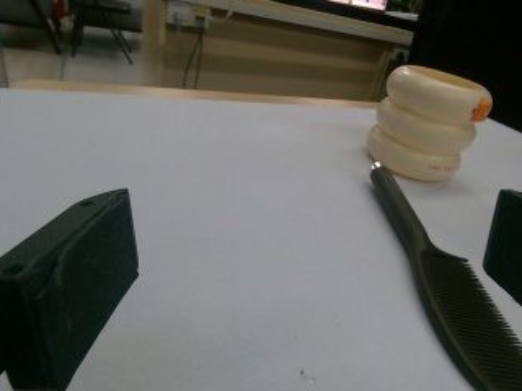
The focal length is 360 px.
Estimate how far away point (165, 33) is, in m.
1.441
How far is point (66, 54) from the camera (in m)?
2.810
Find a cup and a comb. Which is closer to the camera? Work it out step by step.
Cup: pixel (428, 123), depth: about 34.0 cm
Comb: pixel (449, 285), depth: about 22.6 cm
Compare the depths: 22.6 < 34.0
Closer to the camera: comb
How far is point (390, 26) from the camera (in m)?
1.677
